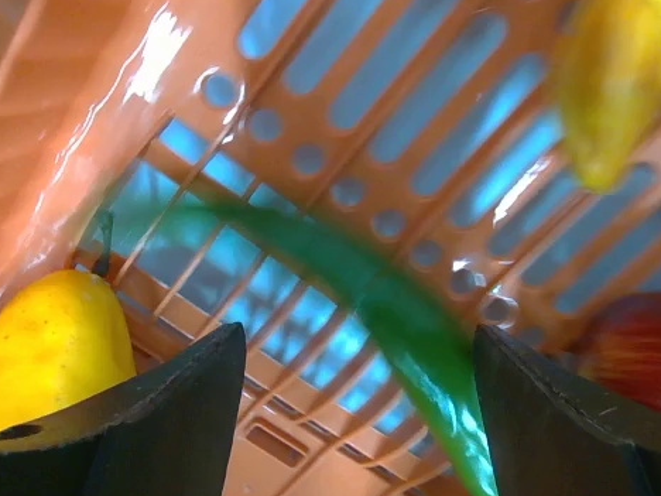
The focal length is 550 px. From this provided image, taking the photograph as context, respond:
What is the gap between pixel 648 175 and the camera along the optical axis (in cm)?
16.6

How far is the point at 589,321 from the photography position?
0.179m

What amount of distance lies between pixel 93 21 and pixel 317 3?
0.058 metres

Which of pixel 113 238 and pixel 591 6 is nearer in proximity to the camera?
pixel 591 6

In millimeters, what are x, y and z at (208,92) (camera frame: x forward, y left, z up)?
(168, 36, 44)

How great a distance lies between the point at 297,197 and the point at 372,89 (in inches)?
1.53

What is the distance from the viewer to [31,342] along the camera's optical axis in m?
0.167

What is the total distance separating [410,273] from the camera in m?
0.182

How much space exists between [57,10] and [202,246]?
0.076 m

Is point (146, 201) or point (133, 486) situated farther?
point (146, 201)

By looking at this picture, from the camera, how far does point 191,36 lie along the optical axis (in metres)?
0.162

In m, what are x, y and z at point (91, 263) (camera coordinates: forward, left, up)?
(0.189, 0.079, -0.005)

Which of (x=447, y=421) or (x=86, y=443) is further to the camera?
(x=447, y=421)

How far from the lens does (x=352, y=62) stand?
0.162m

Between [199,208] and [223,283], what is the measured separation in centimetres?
2.6

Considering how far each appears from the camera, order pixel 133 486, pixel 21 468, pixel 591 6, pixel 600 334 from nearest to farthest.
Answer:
pixel 21 468 → pixel 133 486 → pixel 591 6 → pixel 600 334

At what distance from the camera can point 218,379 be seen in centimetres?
12.6

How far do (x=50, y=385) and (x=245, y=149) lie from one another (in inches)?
3.44

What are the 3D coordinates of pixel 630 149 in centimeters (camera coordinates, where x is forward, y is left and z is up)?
(12.4, -6.6, 2.2)

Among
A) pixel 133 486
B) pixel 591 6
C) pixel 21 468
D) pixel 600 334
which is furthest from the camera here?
pixel 600 334

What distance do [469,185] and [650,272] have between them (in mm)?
64

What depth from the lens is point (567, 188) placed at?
170 millimetres

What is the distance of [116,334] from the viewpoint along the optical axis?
18.2 centimetres
